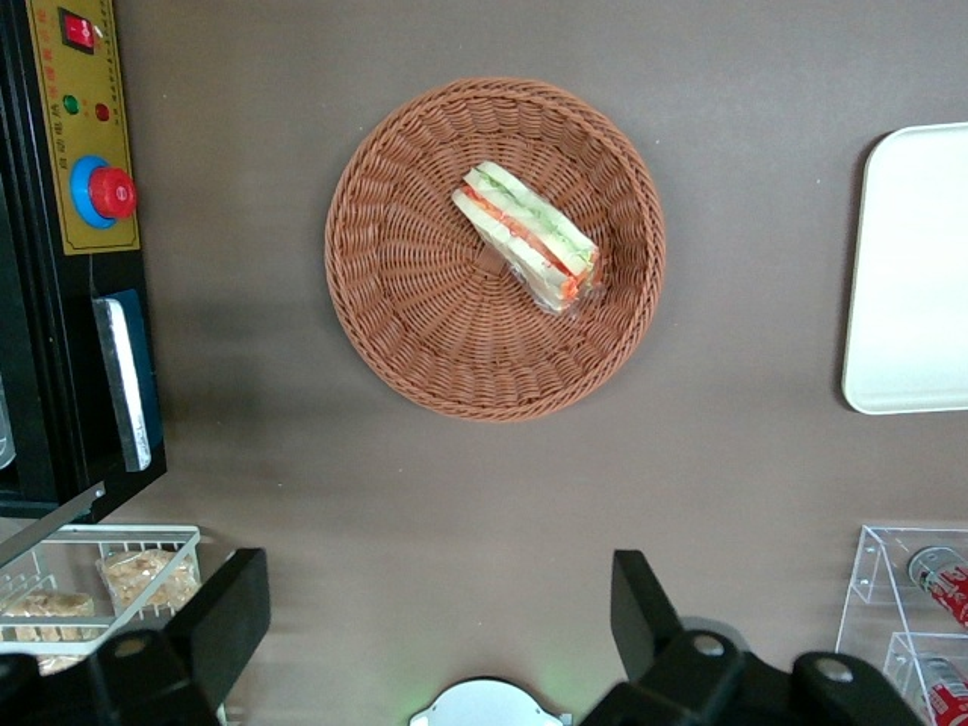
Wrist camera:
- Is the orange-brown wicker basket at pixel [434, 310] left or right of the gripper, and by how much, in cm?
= 3.7 to the left
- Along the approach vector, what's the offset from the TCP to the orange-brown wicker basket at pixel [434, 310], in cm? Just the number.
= 41.2
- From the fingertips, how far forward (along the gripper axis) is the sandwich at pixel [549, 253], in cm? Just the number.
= 29.8
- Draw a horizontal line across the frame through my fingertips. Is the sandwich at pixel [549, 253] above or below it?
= above
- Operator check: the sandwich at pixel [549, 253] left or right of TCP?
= right
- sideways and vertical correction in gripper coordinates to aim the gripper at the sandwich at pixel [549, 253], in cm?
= 6.0 to the right / 9.3 up
